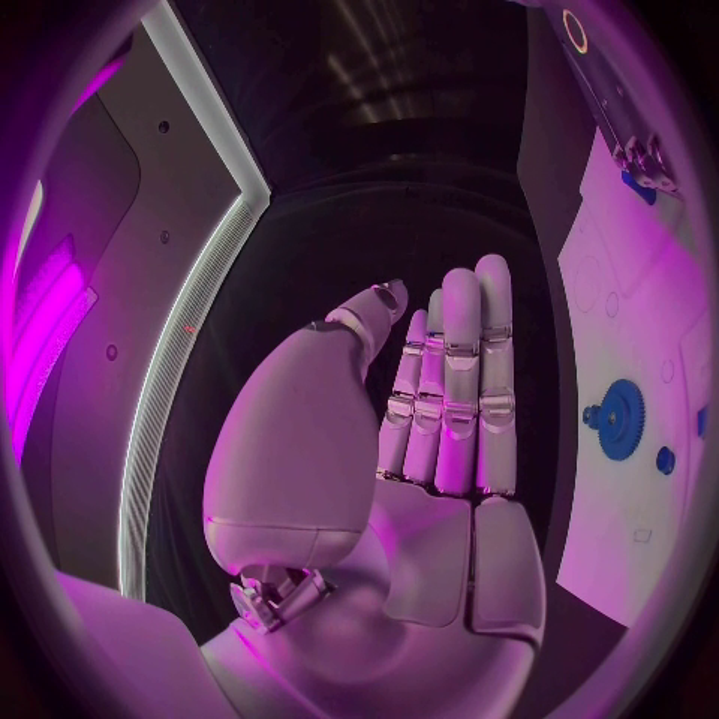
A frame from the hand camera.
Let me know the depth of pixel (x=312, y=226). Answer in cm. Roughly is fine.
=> That's 72cm.
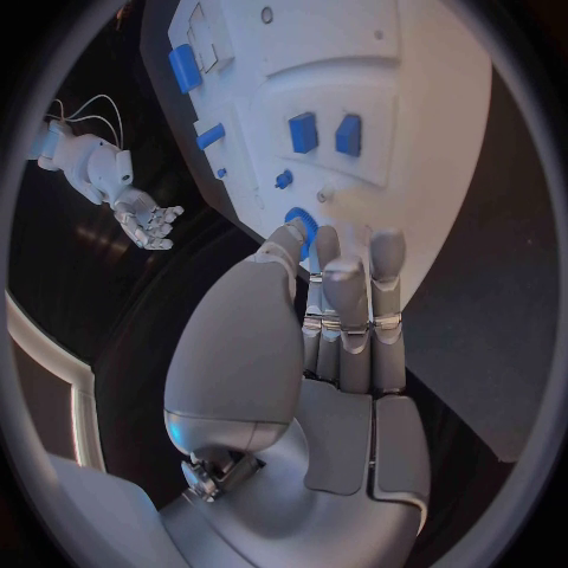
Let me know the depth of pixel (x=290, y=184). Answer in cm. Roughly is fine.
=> That's 17cm.
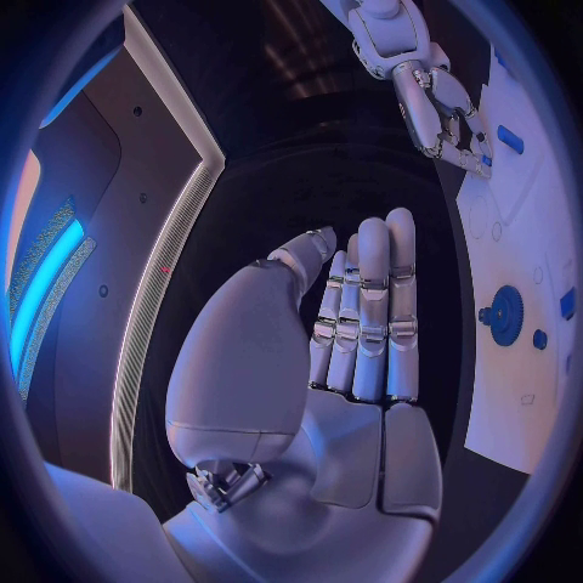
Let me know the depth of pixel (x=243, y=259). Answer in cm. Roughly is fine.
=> That's 63cm.
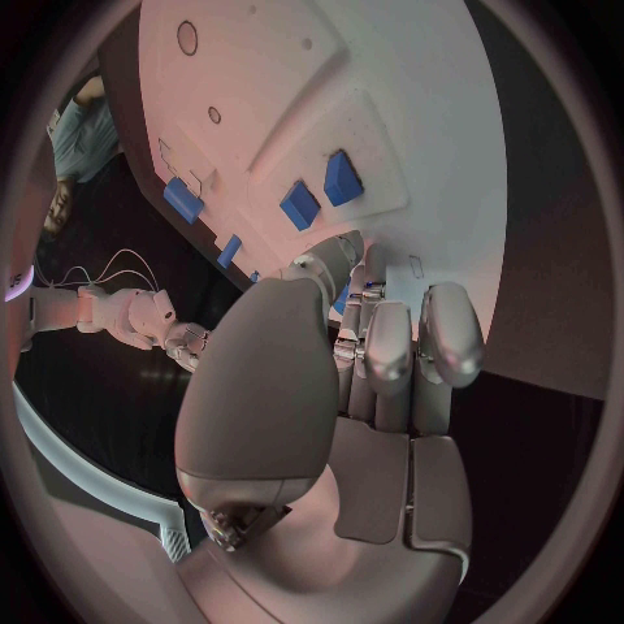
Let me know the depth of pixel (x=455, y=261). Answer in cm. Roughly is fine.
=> That's 9cm.
